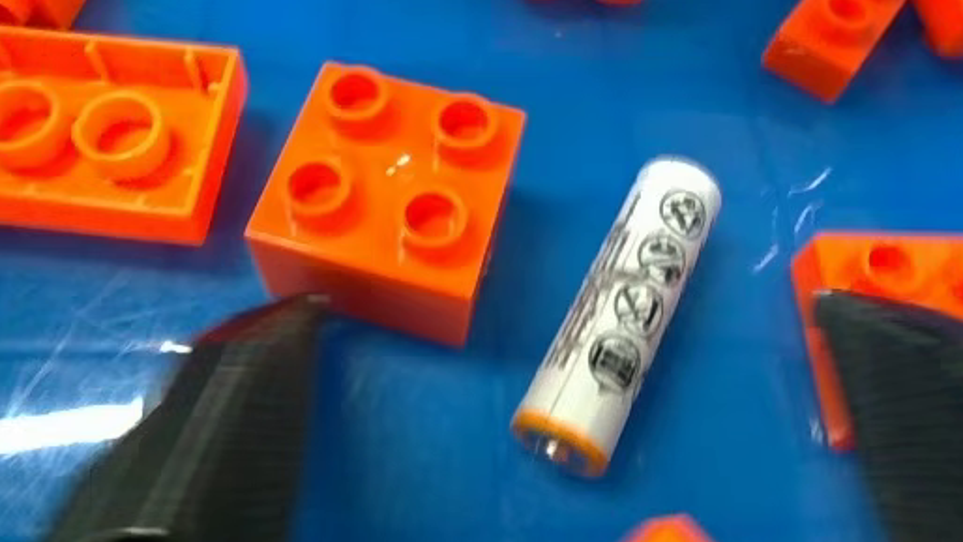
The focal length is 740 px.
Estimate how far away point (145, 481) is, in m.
0.06
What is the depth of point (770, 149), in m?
0.13
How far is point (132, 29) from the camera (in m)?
0.13
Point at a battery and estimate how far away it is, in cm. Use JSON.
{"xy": [570, 417], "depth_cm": 9.7}
